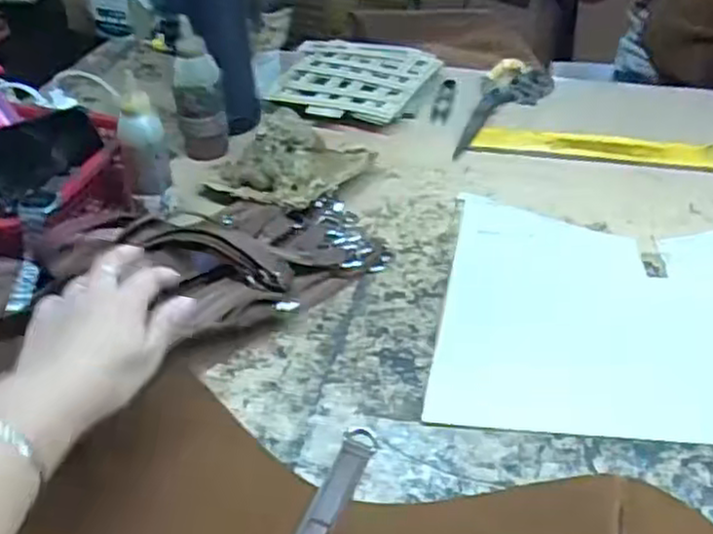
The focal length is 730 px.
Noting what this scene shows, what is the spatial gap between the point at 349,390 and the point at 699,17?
884 millimetres

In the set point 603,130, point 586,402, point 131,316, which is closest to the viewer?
point 131,316

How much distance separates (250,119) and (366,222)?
262 millimetres

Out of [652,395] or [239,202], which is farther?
[239,202]

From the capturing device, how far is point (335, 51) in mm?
998

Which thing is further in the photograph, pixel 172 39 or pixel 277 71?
pixel 277 71

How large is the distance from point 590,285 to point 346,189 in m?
0.267

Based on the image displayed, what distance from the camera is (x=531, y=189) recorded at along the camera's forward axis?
0.768 metres

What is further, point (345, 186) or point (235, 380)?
point (345, 186)

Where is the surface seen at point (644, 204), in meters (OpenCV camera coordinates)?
(0.297, -0.065, 0.757)

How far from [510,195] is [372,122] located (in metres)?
0.201

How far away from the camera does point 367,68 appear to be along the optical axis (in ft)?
3.109

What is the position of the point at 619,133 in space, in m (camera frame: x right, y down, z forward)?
(0.304, -0.154, 0.850)

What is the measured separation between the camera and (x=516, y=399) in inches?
21.52

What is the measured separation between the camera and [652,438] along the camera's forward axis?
516 mm

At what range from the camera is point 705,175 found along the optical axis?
77.9 cm

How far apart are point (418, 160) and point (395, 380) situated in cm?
33.5

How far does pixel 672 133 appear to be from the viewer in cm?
83.5

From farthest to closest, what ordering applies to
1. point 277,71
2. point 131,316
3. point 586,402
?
1. point 277,71
2. point 586,402
3. point 131,316

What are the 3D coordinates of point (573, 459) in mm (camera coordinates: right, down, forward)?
(147, 130, 497)

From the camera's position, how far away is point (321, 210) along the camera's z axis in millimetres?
712

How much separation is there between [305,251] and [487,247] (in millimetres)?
169

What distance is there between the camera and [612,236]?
2.286 feet
